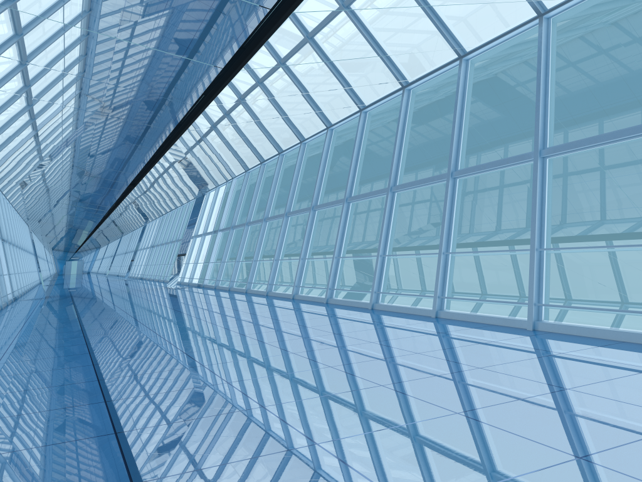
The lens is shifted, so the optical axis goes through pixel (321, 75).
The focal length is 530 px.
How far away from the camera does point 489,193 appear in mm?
46987

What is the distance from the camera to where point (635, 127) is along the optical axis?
20.7 feet

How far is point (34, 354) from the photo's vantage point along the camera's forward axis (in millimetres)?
6862

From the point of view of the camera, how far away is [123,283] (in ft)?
105

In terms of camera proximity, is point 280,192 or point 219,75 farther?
point 280,192

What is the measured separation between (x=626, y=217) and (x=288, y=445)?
5778 centimetres

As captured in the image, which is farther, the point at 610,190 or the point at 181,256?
the point at 610,190

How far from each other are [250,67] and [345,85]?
3.07m

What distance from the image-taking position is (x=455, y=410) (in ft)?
11.6

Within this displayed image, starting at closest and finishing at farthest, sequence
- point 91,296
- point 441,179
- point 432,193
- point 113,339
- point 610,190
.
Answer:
point 113,339 → point 441,179 → point 91,296 → point 432,193 → point 610,190

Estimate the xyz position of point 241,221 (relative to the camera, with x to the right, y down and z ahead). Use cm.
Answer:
(-542, 999, 3626)

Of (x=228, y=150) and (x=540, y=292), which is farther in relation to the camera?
(x=228, y=150)

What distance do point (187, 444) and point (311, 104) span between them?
826cm

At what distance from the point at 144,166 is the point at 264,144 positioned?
3481 millimetres

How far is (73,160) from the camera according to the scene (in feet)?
49.5

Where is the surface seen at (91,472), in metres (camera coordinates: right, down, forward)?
(-1.22, 2.11, 2.82)

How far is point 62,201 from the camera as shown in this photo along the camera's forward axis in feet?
80.0

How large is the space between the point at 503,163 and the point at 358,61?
2.75m

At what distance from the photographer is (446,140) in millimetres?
46757

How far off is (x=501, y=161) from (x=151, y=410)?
6021 mm

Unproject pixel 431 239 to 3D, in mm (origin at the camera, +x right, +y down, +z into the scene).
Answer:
(8596, 12727, 41233)

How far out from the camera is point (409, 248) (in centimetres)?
3927

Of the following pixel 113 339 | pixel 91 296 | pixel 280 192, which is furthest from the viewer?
pixel 280 192
